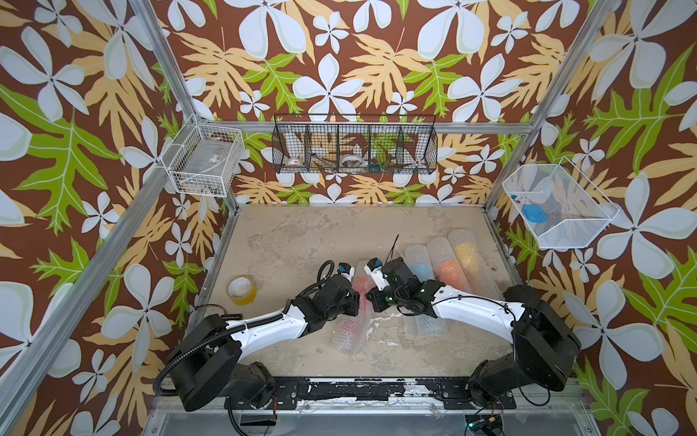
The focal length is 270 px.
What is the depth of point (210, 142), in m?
0.962
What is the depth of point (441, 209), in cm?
122.8
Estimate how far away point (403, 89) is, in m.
0.866
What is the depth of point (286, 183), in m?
1.182
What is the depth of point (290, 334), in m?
0.570
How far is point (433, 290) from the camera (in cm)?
62.5
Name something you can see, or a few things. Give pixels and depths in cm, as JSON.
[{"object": "white tape roll in basket", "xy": [347, 161], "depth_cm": 98.7}, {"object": "black wire basket", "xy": [319, 143], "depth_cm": 101.9}, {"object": "white wire basket", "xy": [201, 160], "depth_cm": 87.0}, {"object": "blue object in basket", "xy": [536, 214], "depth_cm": 83.4}]
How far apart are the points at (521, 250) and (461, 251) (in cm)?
26.4
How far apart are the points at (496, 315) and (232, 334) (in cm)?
47.7
